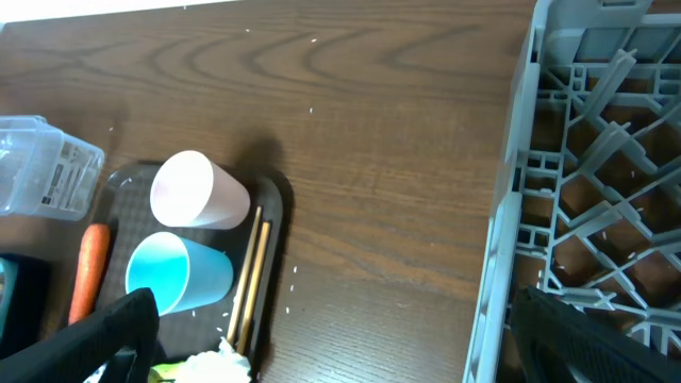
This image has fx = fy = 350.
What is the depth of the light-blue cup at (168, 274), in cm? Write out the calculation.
Physical span ≈ 10.0 cm
Endpoints: (129, 260), (224, 296)
Span in pixels = √((224 − 129)² + (296 − 260)²) = 102 px
Depth = focal length × physical span ÷ span in pixels = 350 × 10.0 ÷ 102 = 34.3 cm
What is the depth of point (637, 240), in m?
0.27
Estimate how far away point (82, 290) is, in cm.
43.5
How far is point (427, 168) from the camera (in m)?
0.35
